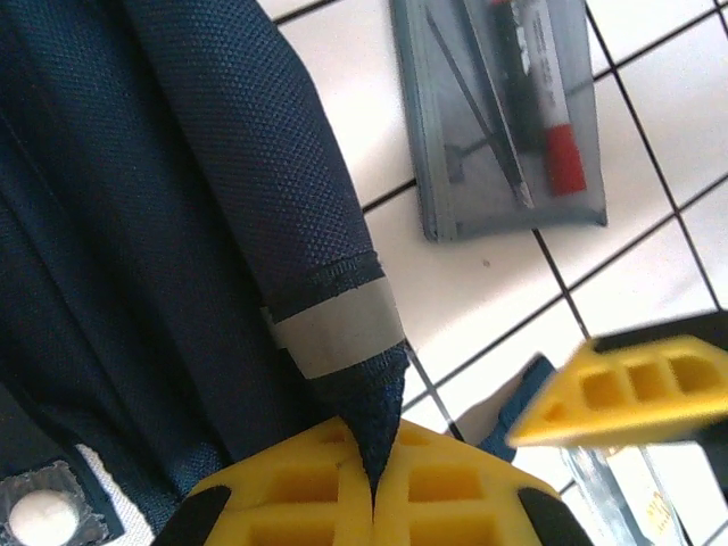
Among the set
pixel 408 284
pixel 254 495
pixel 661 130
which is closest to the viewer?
pixel 254 495

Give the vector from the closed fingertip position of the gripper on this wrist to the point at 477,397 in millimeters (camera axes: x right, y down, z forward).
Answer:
(62, 33, 154)

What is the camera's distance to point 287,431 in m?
0.091

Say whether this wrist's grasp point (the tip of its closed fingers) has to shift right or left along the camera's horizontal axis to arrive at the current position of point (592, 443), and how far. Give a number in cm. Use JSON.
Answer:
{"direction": "right", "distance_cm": 7.1}

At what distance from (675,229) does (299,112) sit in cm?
29.9

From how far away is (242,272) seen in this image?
91mm

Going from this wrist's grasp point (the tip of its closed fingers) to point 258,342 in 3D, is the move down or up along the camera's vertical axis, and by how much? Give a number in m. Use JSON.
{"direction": "up", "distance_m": 0.021}

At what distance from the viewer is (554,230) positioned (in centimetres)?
26.2

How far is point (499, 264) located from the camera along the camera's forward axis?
251 mm

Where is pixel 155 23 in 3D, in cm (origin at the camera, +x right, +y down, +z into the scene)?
(-3.4, -4.1, 7.3)

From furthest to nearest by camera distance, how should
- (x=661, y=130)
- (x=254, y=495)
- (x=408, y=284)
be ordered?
1. (x=661, y=130)
2. (x=408, y=284)
3. (x=254, y=495)

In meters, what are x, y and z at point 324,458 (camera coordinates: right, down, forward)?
(-0.006, 0.030, 0.072)

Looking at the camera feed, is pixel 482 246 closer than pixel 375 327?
No

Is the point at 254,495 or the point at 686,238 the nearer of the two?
the point at 254,495

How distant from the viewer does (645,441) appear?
15.0 cm

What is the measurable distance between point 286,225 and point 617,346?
0.364 feet

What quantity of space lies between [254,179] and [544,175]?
0.219 metres

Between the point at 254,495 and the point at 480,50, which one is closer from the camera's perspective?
the point at 254,495

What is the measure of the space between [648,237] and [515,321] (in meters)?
0.110

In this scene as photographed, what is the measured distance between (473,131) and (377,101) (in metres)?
0.056

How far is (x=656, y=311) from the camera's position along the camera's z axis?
28.3 cm

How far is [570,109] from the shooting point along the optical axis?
10.12 inches

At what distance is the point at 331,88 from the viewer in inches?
8.85

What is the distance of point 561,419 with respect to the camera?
0.425 ft

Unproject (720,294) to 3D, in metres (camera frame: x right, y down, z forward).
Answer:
(0.240, 0.012, 0.298)

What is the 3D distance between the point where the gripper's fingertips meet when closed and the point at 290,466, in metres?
0.026

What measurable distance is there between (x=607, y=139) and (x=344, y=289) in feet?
0.869
